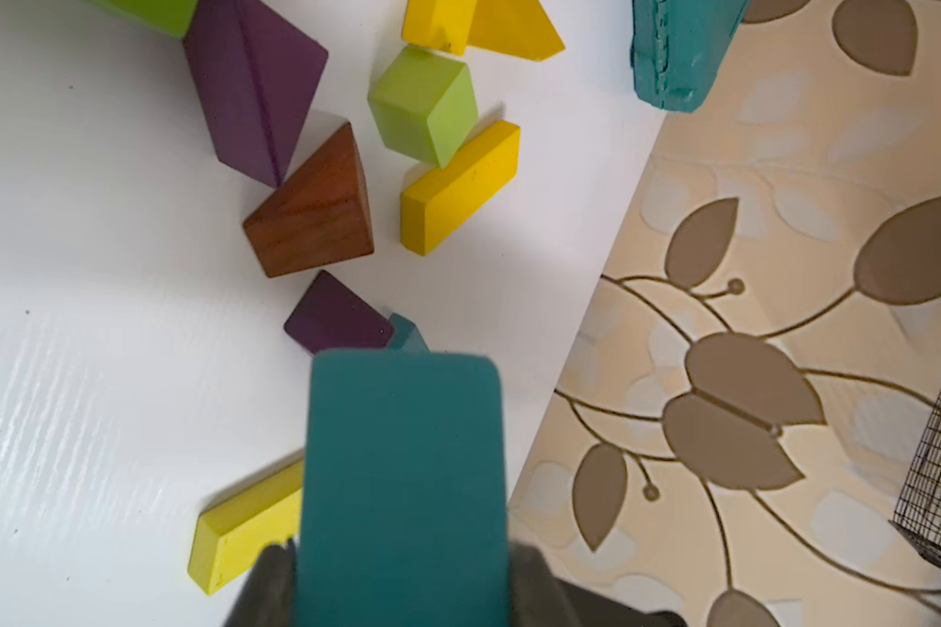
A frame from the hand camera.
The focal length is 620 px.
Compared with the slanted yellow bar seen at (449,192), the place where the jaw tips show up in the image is lower.
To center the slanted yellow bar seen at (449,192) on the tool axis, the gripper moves 0.9 inches to the right and 1.2 inches down.
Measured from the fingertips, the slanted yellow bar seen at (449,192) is 8.3 inches away.
